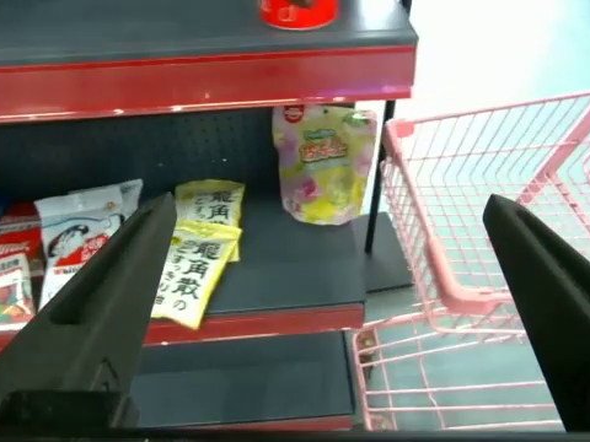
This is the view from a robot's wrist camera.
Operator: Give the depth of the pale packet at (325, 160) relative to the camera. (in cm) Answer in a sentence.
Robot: Seen from the camera, the pale packet at (325, 160) lies at a depth of 66.3cm.
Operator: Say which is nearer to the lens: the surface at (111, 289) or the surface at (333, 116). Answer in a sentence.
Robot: When the surface at (111, 289) and the surface at (333, 116) are compared by distance to the camera, the closer is the surface at (111, 289).
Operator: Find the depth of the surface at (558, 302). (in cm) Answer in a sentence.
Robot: The scene depth at the surface at (558, 302) is 8.9cm.
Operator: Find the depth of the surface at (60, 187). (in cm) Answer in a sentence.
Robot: From the lens, the surface at (60, 187) is about 79.5cm away.
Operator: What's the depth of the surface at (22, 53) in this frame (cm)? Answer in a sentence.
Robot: The range from the camera to the surface at (22, 53) is 29.6cm.
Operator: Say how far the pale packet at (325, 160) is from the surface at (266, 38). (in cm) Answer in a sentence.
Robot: A string stretched from the pale packet at (325, 160) to the surface at (266, 38) would measure 37.3cm.
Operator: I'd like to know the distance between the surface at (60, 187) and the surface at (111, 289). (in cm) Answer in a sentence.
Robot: The distance separating the surface at (60, 187) and the surface at (111, 289) is roughly 82.8cm.
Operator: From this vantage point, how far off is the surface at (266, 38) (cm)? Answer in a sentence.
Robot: The z-distance from the camera to the surface at (266, 38) is 29.8cm.
